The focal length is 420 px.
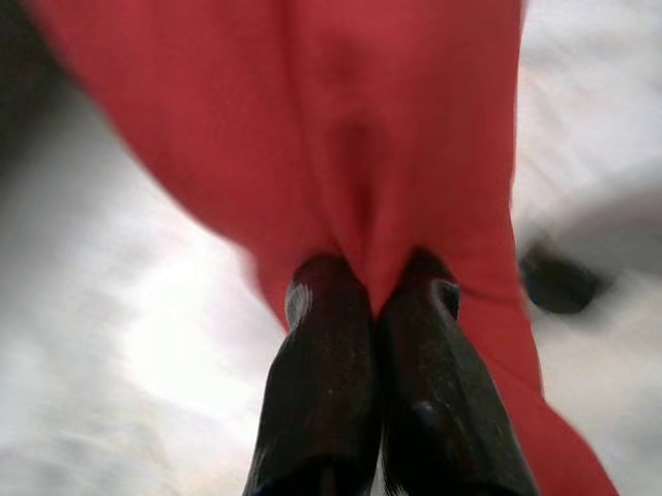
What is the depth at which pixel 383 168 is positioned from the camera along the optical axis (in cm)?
6.7

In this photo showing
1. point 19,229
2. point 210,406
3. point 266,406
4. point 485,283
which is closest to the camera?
point 266,406

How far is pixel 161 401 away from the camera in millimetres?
675

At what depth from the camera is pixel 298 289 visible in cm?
6.9

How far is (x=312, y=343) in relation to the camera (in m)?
0.061

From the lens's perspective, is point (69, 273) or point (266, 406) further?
point (69, 273)

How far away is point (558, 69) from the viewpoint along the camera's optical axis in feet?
2.708

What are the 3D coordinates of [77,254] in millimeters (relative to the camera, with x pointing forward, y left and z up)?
(779, 478, -13)

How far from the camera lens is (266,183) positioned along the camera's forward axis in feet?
0.261

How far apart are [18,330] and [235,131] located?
89.5 cm

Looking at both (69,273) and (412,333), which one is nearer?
(412,333)

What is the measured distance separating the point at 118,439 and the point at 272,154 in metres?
0.753

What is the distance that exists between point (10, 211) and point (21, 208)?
0.065ft

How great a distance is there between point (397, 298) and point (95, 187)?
0.878 metres

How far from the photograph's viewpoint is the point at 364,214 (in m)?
0.071

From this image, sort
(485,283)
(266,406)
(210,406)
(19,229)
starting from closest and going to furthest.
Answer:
(266,406), (485,283), (210,406), (19,229)

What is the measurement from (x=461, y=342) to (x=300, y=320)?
2.5cm

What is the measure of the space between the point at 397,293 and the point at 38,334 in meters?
0.880

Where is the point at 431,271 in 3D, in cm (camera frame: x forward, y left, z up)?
(6.9, -1.6, -0.4)

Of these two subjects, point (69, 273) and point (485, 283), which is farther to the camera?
point (69, 273)

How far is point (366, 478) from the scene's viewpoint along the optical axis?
0.210 ft

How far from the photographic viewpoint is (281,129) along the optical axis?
0.219ft

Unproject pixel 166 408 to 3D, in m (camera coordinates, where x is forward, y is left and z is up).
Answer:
(0.672, 0.269, -0.259)
